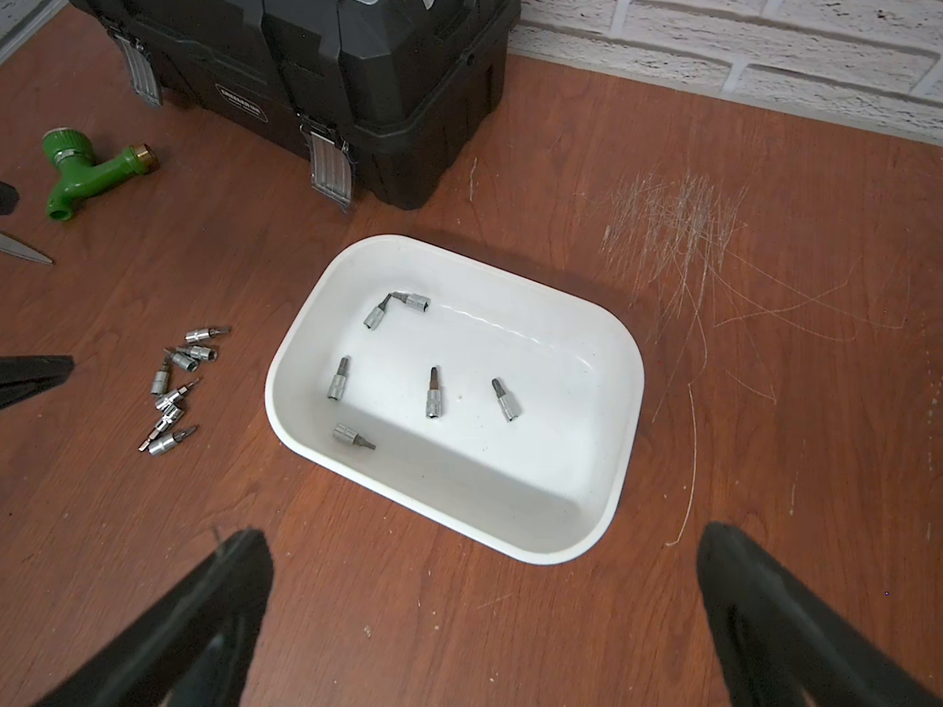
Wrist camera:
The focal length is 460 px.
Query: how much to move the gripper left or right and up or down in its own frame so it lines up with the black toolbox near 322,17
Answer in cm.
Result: To center the black toolbox near 322,17 on the tool axis, the gripper moves 11.5 centimeters left and 10.8 centimeters up.
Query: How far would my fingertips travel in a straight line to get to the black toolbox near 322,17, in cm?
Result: The gap between the jaw tips and the black toolbox near 322,17 is about 33.3 centimeters.
